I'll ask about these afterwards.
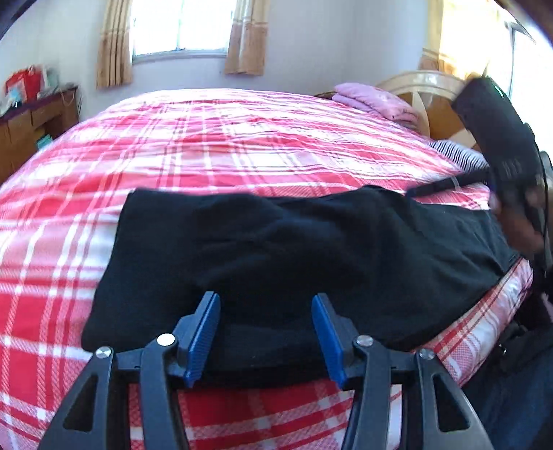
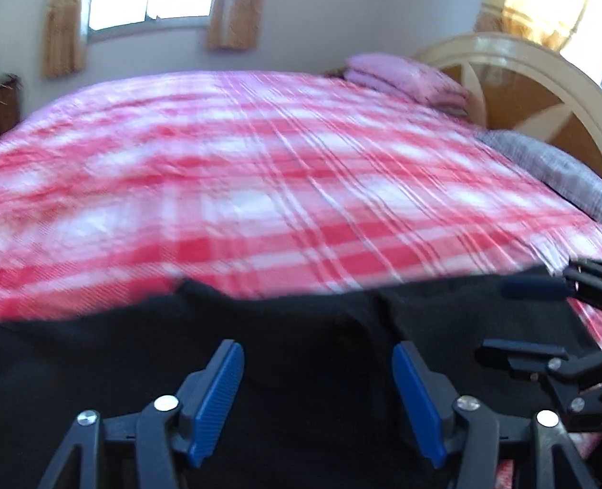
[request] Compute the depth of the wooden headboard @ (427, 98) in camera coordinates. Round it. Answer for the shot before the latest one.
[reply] ~1.13 m
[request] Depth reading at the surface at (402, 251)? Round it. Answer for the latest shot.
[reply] ~0.25 m
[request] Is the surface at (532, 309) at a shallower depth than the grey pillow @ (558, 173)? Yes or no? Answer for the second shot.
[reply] Yes
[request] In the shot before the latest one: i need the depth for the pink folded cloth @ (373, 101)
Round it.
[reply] ~1.17 m
